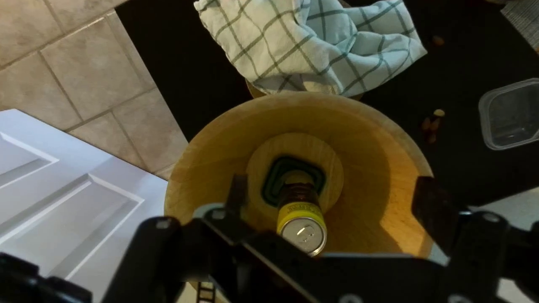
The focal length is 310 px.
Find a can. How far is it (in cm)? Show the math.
Pixel: (302, 228)
Edges: (277, 223), (320, 211)
Size in the image = √((320 - 277)² + (223 - 211)²) = 45 px
Physical size ≈ 5.1 cm
Depth = focal length · physical size / size in the image = 310 · 5.1 / 45 = 35.1 cm
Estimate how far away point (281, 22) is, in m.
0.33
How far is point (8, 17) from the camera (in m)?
1.11
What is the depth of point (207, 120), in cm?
47.0
